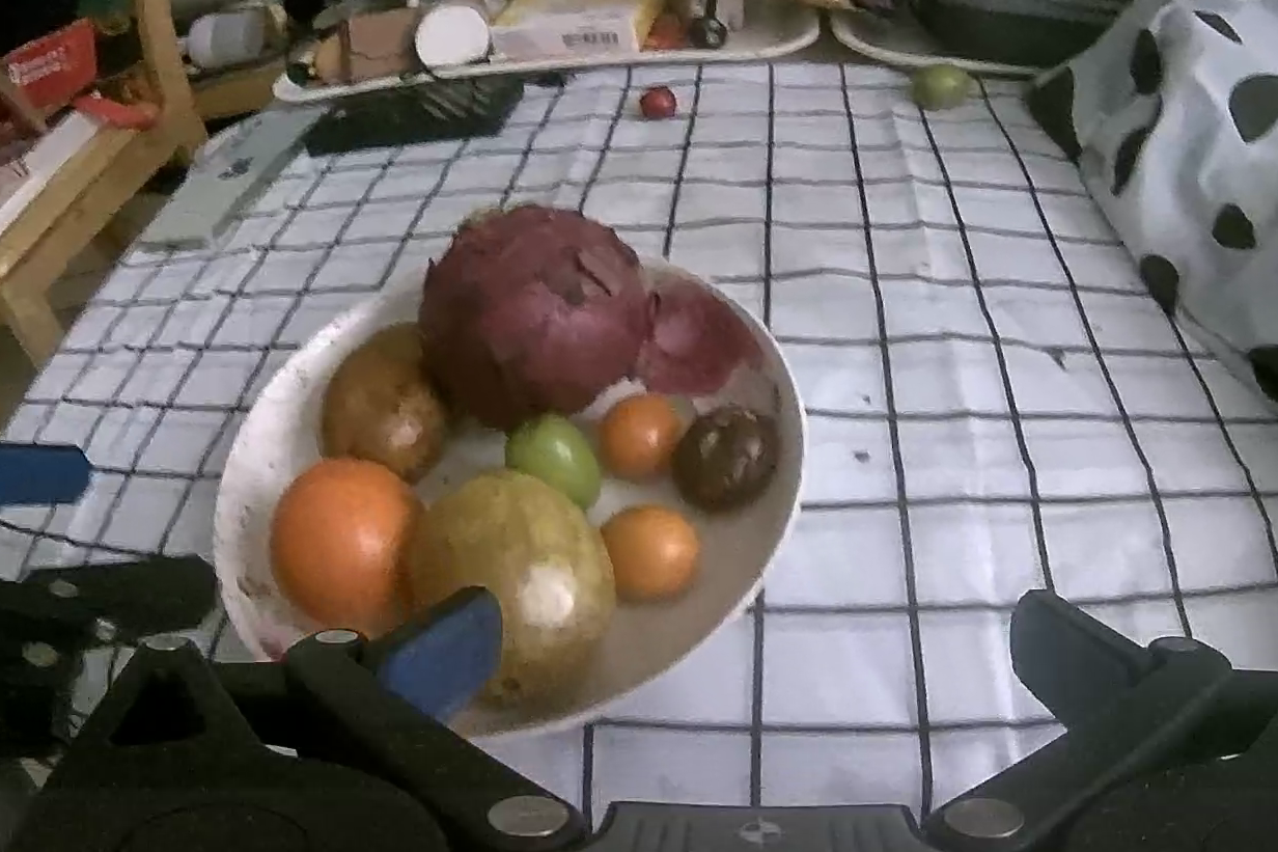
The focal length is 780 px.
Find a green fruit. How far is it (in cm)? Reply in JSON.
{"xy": [547, 445], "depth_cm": 22.5}
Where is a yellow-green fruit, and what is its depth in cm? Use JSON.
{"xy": [506, 534], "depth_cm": 18.4}
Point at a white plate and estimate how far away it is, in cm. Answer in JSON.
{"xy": [276, 445], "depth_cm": 24.7}
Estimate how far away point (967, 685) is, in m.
0.21
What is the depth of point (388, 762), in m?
0.06
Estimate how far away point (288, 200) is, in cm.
40.7
